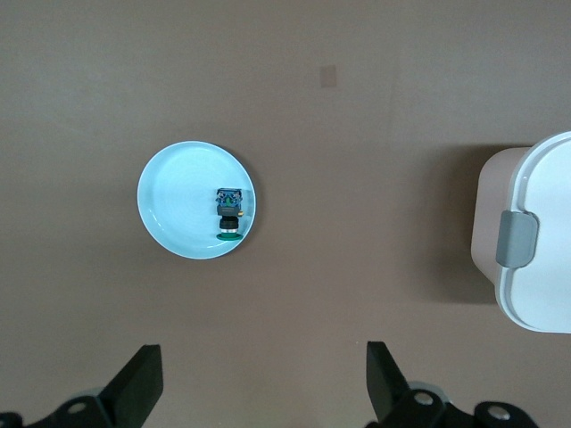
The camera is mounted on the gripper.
Depth aside, aligning with the blue plate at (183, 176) needs a move of 15 cm left and 9 cm up.
Only counting the approach direction, the blue plate is forward of the fingertip plane by 38 cm.
